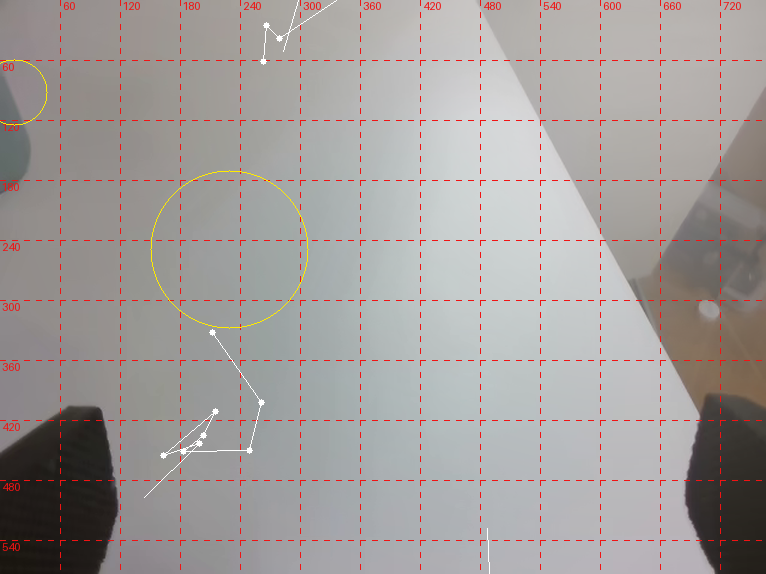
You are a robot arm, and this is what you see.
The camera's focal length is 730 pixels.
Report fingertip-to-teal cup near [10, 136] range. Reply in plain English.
Roughly 41.4 cm.
